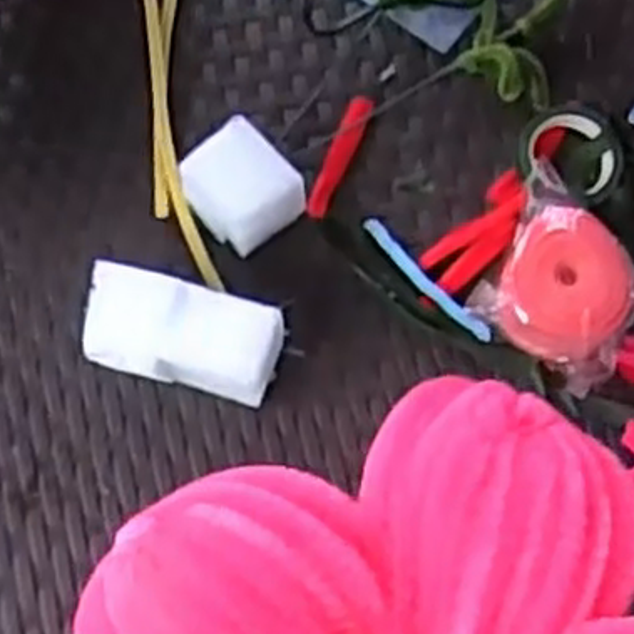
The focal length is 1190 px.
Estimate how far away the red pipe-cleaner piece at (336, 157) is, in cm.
67.8
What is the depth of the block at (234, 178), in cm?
65.5
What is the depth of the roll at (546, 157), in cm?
66.6
